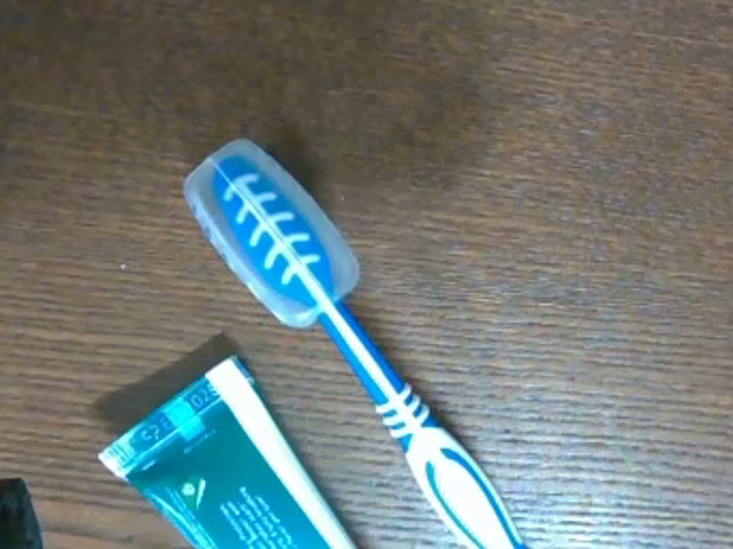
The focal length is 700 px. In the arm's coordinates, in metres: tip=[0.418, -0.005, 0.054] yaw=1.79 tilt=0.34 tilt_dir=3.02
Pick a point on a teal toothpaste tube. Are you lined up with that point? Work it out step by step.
Teal toothpaste tube: pixel (208, 460)
Going straight down, the gripper lands at: (339, 391)
Error right in the picture ≈ -0.028 m
Error up in the picture ≈ -0.011 m
Picture right, in the arm's axes = (cos(yaw), sin(yaw)) = (cos(1.79), sin(1.79)) = (-0.217, 0.976)
Picture up, in the arm's axes = (-sin(yaw), cos(yaw)) = (-0.976, -0.217)
Move = error right * picture right + error up * picture up = -0.028 * (-0.217, 0.976) + (-0.011) * (-0.976, -0.217) = (0.017, -0.025) m
New position = tip + move = (0.418, -0.005) + (0.017, -0.025) = (0.435, -0.030) m
Length of the move = sqrt(0.017^2 + (-0.025)^2) = 0.030 m
Lined up (within 0.02 m)? 0.030 >= 0.02, so no
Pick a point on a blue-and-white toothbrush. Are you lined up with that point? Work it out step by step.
Blue-and-white toothbrush: pixel (270, 227)
Going straight down, the gripper lands at: (339, 391)
Error right in the picture ≈ -0.014 m
Error up in the picture ≈ 0.038 m
Picture right, in the arm's axes = (cos(yaw), sin(yaw)) = (cos(1.79), sin(1.79)) = (-0.217, 0.976)
Picture up, in the arm's axes = (-sin(yaw), cos(yaw)) = (-0.976, -0.217)
Move = error right * picture right + error up * picture up = -0.014 * (-0.217, 0.976) + 0.038 * (-0.976, -0.217) = (-0.034, -0.022) m
New position = tip + move = (0.418, -0.005) + (-0.034, -0.022) = (0.384, -0.027) m
Length of the move = sqrt((-0.034)^2 + (-0.022)^2) = 0.040 m
Lined up (within 0.02 m)? 0.040 >= 0.02, so no
